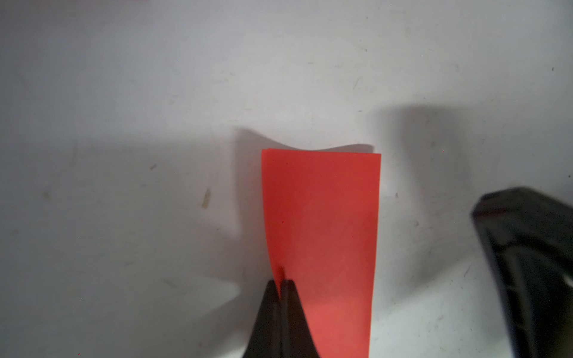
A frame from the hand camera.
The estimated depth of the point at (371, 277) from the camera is 11 centimeters.
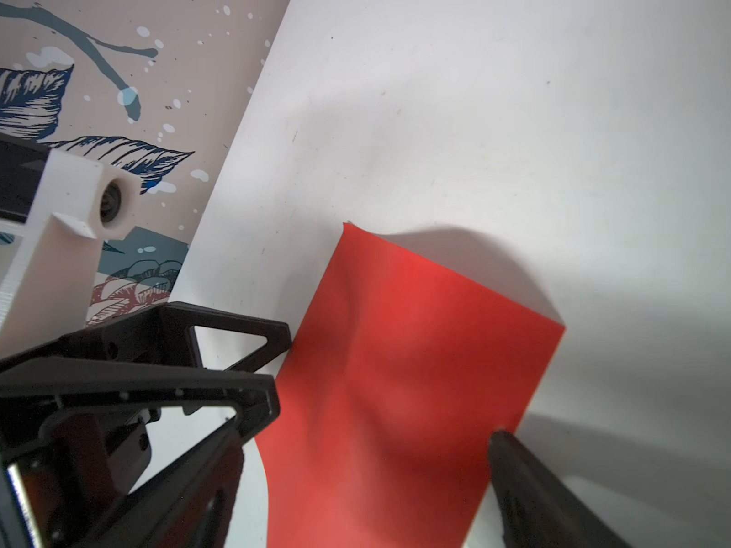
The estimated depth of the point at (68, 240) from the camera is 12 centimeters.
